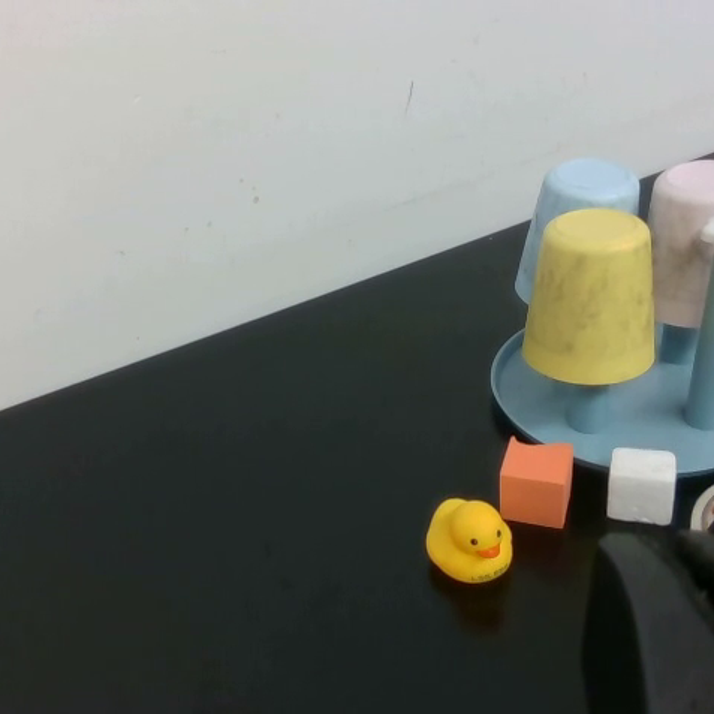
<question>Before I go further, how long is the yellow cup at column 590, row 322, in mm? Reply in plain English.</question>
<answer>Looks like 108 millimetres.</answer>
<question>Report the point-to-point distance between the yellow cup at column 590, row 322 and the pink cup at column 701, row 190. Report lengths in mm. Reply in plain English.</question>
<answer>Around 117 millimetres.</answer>
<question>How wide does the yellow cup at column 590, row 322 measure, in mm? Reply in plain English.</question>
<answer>Roughly 71 millimetres.</answer>
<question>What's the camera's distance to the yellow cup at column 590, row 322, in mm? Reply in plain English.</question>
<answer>Roughly 558 millimetres.</answer>
